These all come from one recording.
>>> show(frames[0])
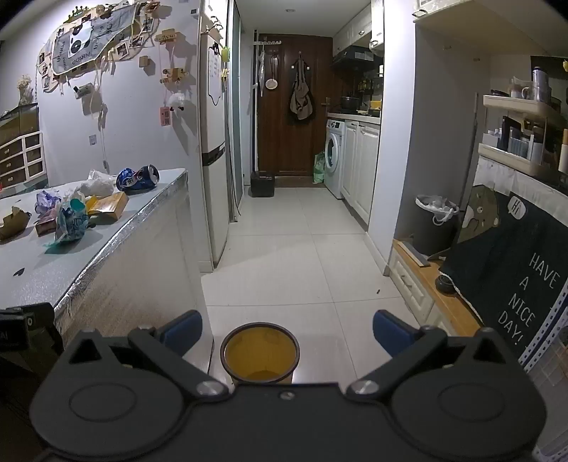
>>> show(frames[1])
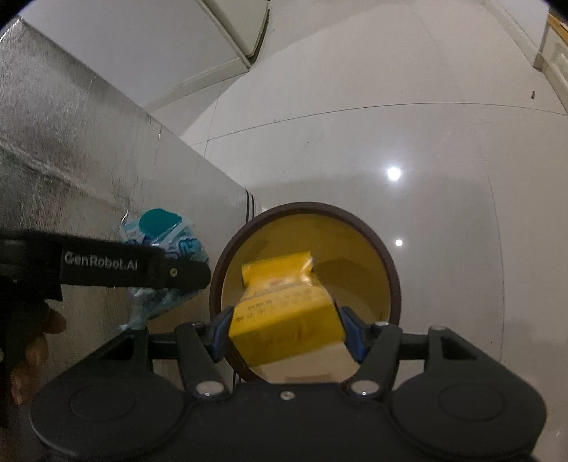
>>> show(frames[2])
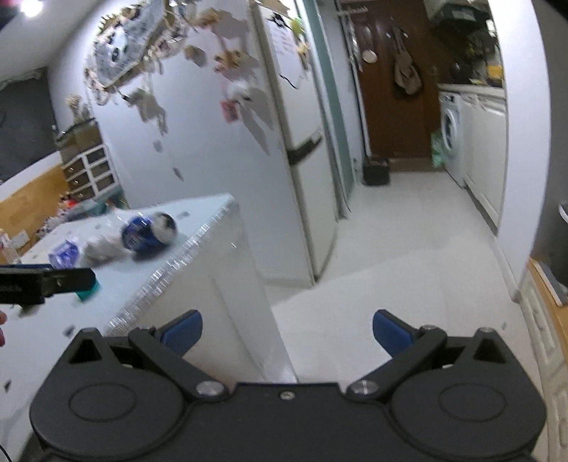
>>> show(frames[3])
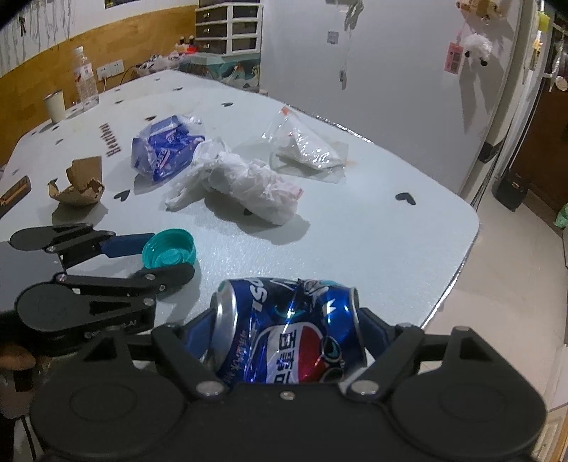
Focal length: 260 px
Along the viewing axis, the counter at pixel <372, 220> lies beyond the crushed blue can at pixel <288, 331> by 16.1 centimeters.
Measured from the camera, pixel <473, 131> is 61.8 centimeters away.
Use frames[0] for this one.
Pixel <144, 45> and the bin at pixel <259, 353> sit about 153.6 centimeters from each other.
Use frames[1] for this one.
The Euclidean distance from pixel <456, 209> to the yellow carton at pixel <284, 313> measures 52.8 centimeters.
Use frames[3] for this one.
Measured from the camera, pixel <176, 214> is 27.0 centimeters away.
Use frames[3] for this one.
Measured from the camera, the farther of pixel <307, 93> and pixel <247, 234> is pixel <307, 93>.
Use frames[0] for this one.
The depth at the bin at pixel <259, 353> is 91.3 centimeters.
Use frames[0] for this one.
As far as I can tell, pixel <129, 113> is 105.2 centimeters from the camera.
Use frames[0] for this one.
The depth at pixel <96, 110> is 100.3 centimeters.
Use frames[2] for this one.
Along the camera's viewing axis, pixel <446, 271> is 120.7 centimeters out.
